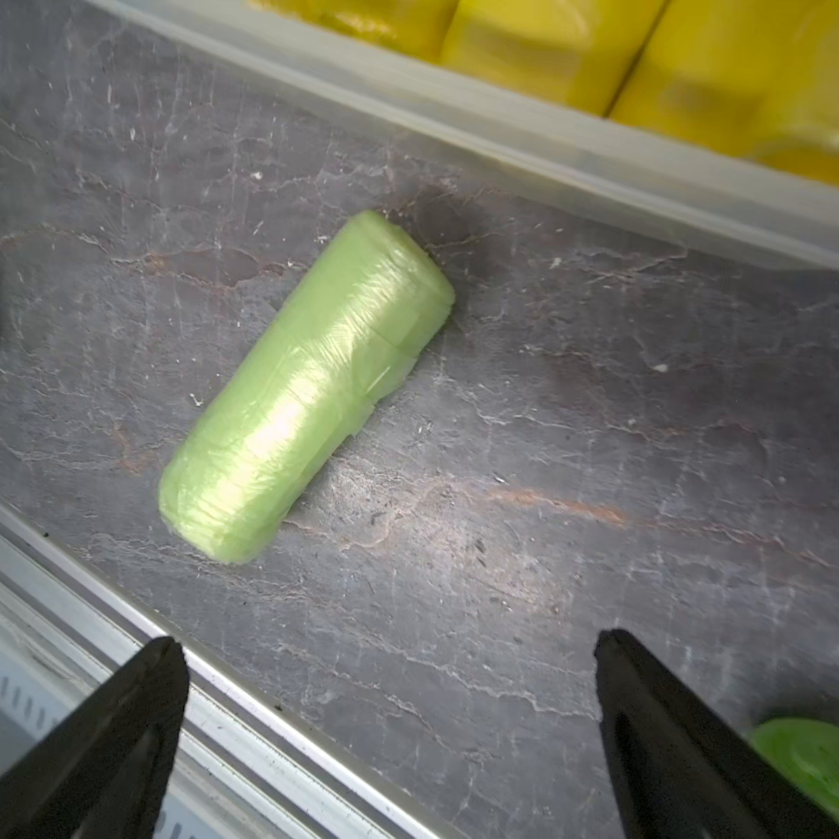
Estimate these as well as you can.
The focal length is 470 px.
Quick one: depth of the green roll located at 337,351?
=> Depth: 0.164 m.
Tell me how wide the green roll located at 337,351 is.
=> My estimate is 0.049 m.
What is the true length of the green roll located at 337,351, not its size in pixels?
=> 0.136 m or so.
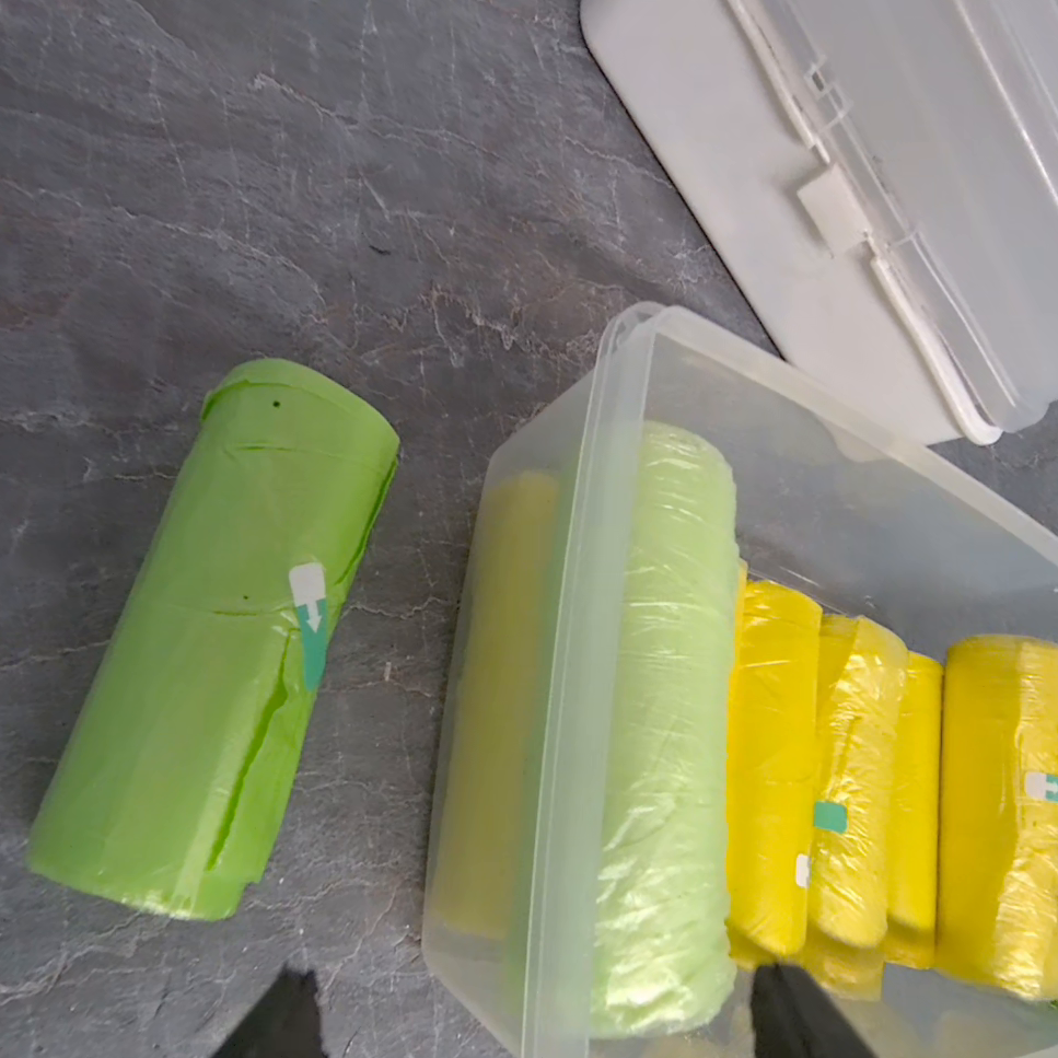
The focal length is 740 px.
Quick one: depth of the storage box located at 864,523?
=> Depth: 0.309 m.
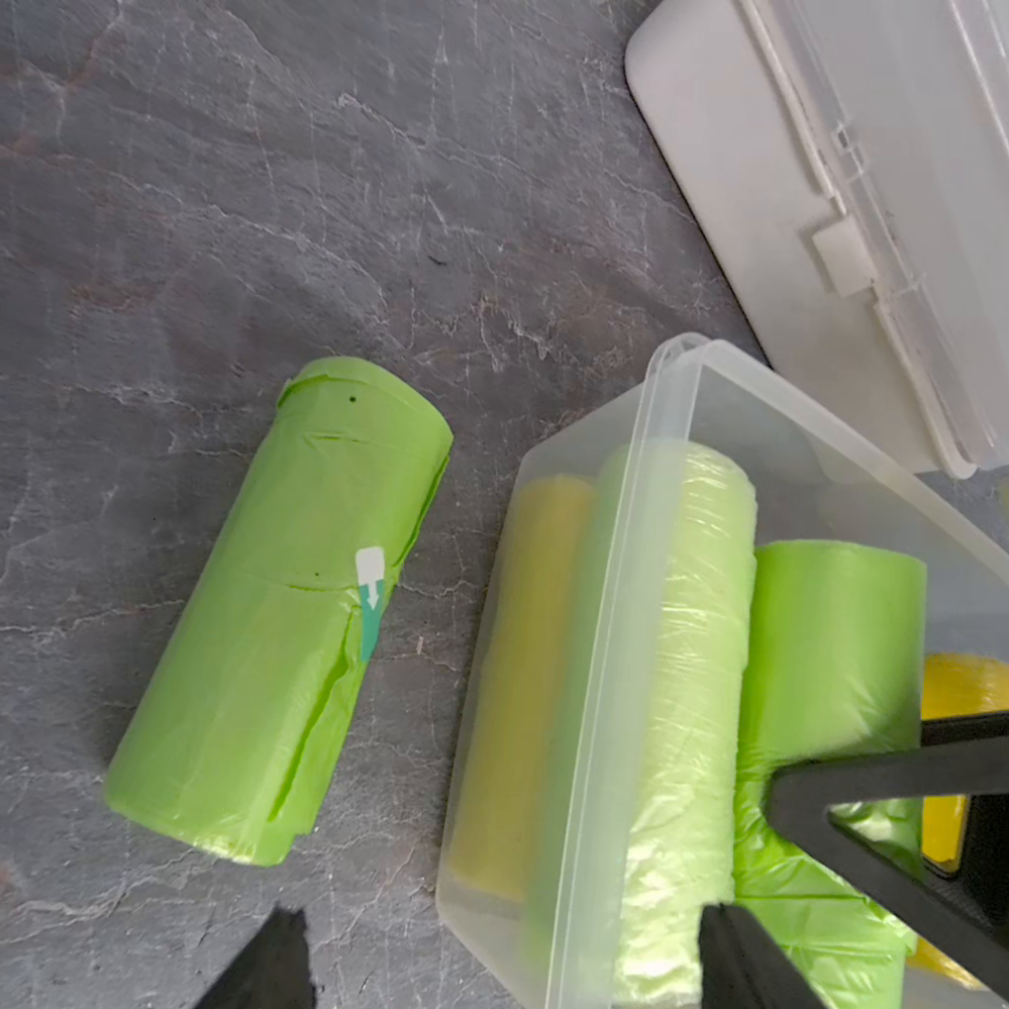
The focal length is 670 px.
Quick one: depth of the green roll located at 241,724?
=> Depth: 0.158 m.
